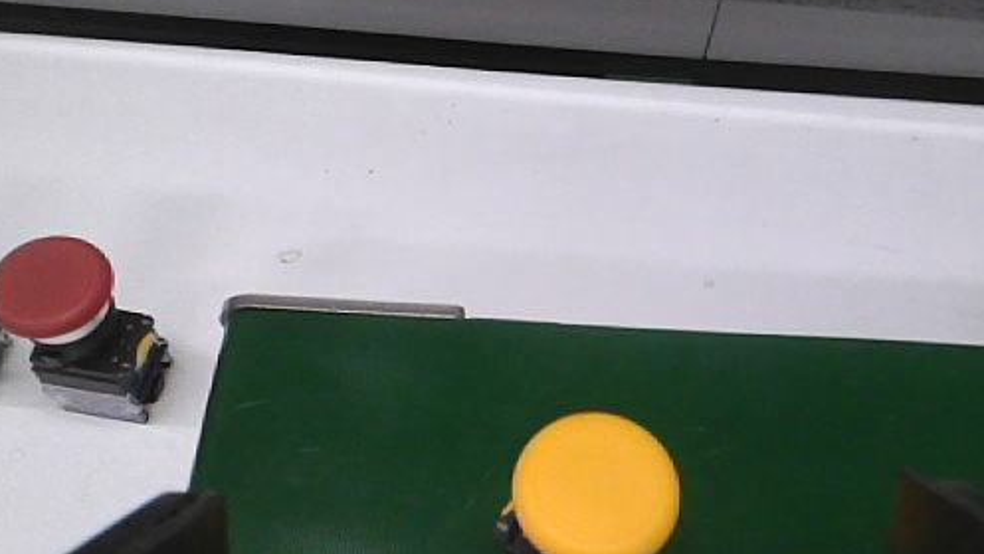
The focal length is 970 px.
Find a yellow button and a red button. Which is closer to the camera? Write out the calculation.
Yellow button: pixel (592, 477), depth ≈ 22.7 cm
Red button: pixel (52, 285), depth ≈ 31.0 cm
Depths: 22.7 < 31.0
Answer: yellow button
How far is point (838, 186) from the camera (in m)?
0.448
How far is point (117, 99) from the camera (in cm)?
44.5
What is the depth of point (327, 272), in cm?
40.7
